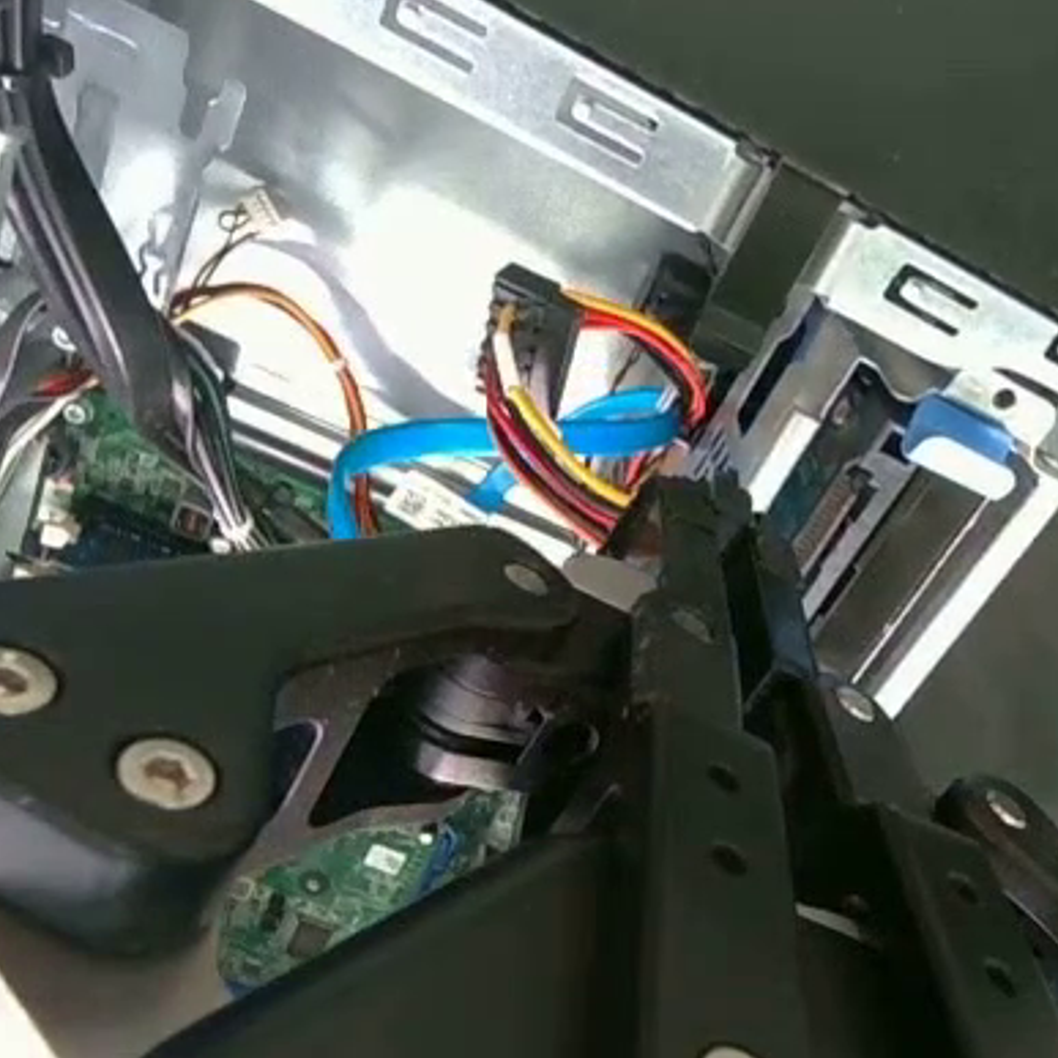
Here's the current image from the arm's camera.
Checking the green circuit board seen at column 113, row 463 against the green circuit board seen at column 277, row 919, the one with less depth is the green circuit board seen at column 113, row 463.
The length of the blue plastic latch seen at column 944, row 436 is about 1.7 cm.
